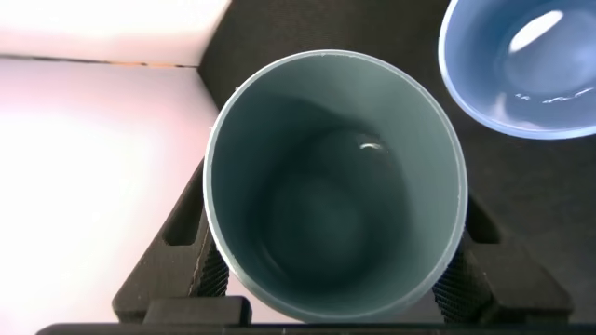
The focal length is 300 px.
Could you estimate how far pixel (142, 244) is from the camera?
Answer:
29.1 centimeters
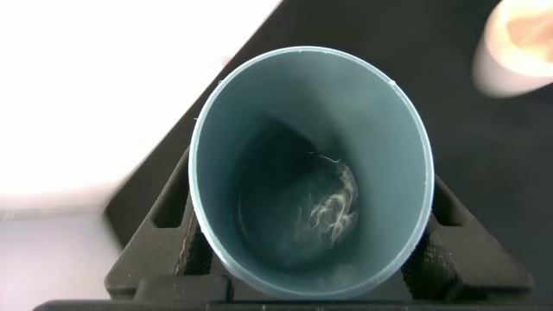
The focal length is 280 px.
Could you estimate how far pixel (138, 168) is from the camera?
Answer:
52.5 centimeters
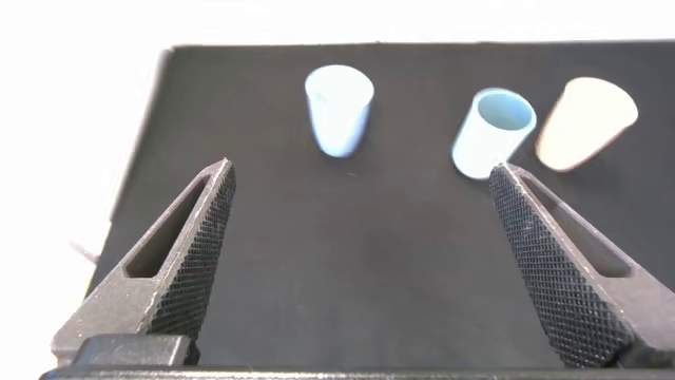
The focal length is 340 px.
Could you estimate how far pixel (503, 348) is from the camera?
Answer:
34.5 centimeters
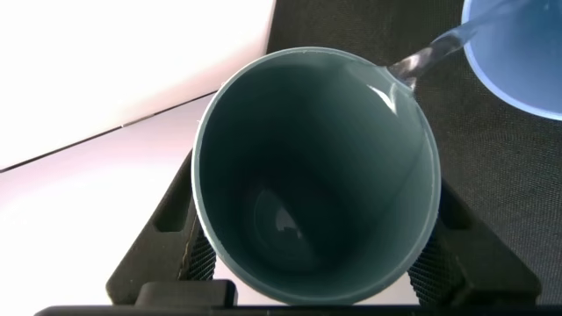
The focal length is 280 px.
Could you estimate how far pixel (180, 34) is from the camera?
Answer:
33.6 centimeters
